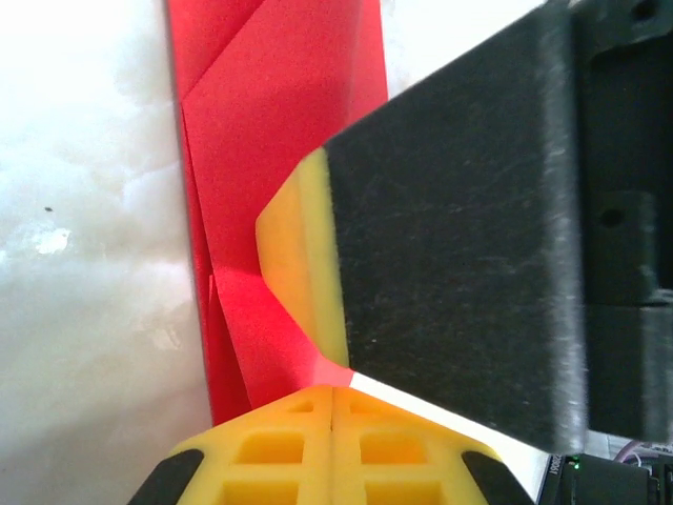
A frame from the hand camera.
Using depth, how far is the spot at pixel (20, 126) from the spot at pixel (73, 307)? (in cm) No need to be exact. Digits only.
3
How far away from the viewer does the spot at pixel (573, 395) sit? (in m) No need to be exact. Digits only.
0.05
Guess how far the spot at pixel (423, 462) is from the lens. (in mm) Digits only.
68
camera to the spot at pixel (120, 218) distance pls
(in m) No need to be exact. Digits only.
0.08
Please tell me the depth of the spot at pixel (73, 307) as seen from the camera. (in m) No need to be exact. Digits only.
0.07
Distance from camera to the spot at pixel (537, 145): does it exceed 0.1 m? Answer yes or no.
no
